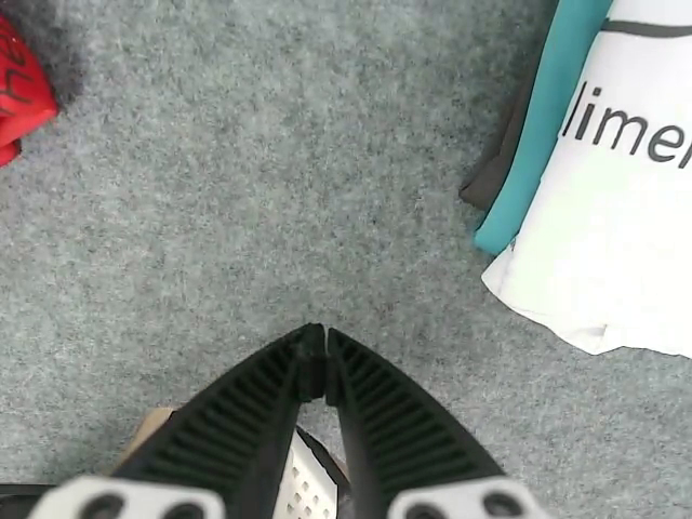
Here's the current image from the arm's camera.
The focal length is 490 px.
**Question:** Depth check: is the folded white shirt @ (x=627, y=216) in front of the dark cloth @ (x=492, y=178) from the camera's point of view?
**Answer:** yep

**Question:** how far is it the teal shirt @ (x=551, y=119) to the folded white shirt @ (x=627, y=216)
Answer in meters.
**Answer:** 0.045 meters

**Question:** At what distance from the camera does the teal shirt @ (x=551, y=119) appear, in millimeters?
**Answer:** 185 millimeters

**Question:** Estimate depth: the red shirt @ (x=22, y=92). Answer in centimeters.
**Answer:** 17.9 centimeters

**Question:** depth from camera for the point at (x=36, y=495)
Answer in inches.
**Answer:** 10.7 inches

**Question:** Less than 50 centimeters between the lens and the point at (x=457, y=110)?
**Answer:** yep

